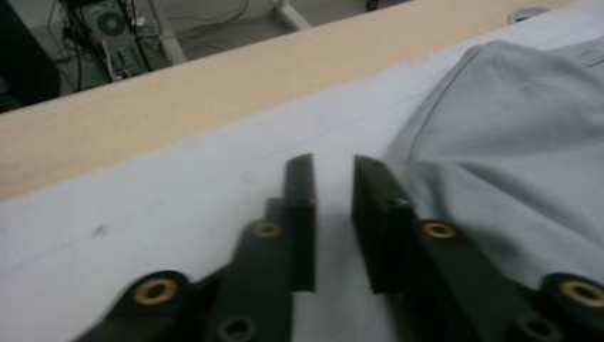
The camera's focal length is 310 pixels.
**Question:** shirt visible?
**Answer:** Yes.

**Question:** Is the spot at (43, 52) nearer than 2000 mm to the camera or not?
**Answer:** Yes.

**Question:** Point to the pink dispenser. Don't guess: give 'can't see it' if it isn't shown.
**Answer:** can't see it

